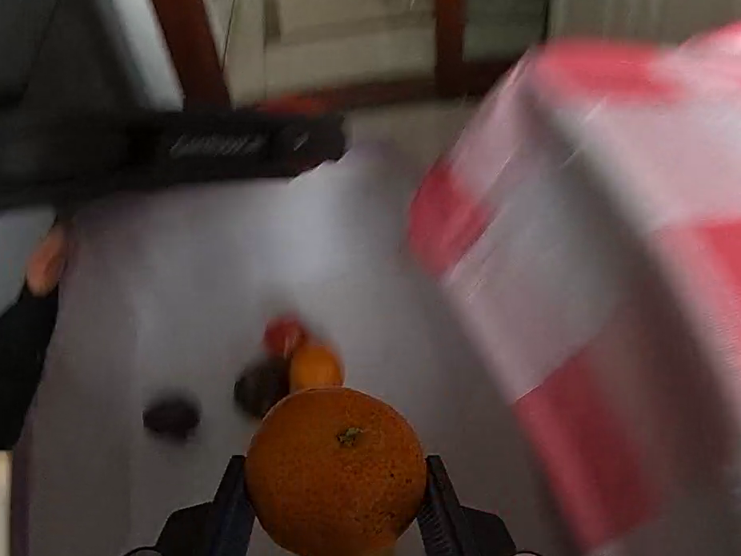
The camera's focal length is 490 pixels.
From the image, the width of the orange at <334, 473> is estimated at 40 millimeters.
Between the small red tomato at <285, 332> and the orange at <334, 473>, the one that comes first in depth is the orange.
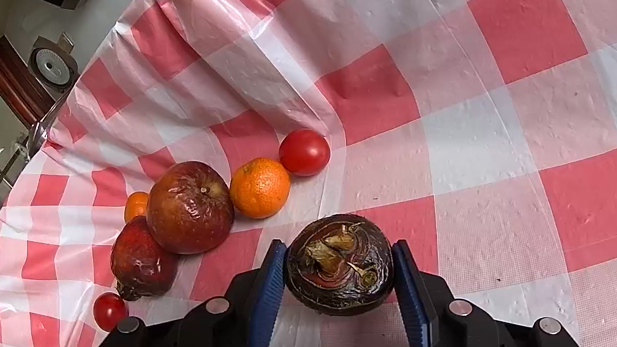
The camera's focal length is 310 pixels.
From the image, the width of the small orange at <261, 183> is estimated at 39 millimeters.
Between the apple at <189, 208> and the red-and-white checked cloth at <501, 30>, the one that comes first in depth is the red-and-white checked cloth.
